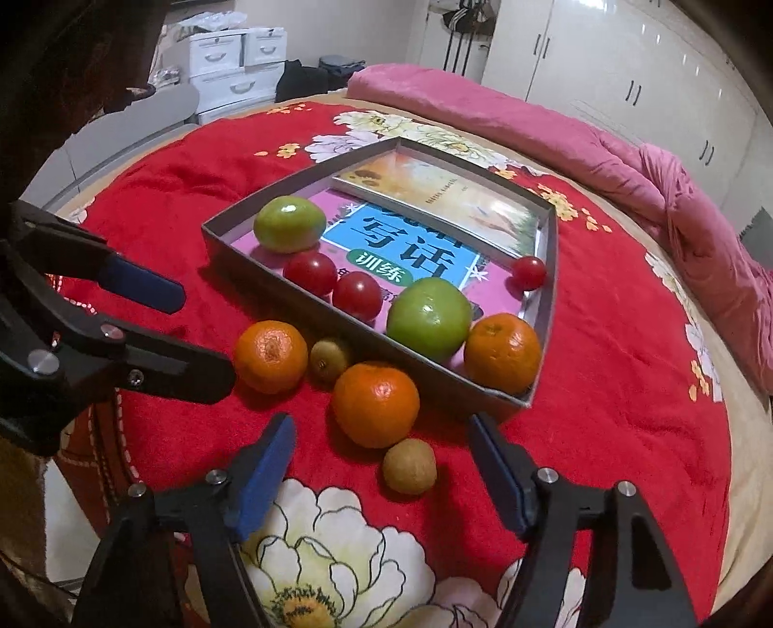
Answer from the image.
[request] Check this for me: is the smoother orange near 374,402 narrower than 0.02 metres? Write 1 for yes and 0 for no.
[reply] 0
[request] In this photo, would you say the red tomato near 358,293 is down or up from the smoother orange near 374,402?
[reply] up
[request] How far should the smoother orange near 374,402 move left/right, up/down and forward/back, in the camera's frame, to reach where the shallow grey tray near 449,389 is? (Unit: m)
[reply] right by 0.035 metres, up by 0.003 metres, forward by 0.012 metres
